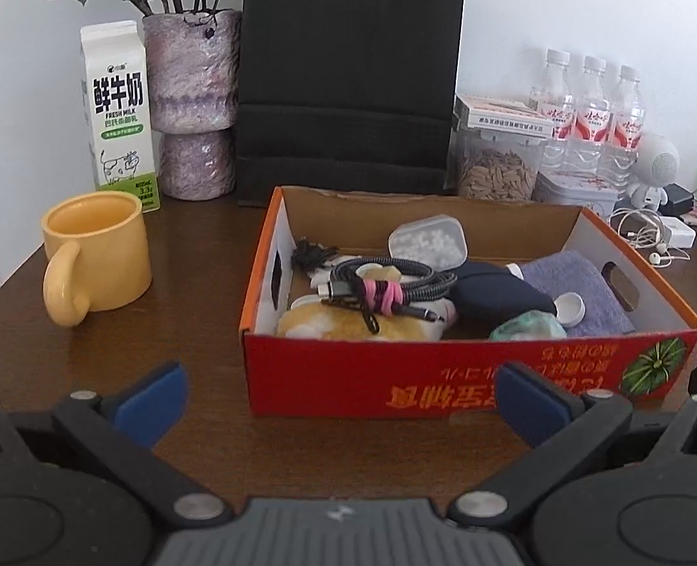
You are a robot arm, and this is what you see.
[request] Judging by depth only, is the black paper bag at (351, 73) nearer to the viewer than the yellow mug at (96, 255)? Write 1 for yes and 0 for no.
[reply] 0
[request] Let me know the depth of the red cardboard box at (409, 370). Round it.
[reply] 28 cm
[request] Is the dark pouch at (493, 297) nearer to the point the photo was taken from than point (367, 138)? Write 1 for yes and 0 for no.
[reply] 1
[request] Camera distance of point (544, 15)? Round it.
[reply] 57 cm
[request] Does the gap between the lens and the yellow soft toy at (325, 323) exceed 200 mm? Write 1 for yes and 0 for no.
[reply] 1
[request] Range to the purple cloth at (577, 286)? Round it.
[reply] 40 cm
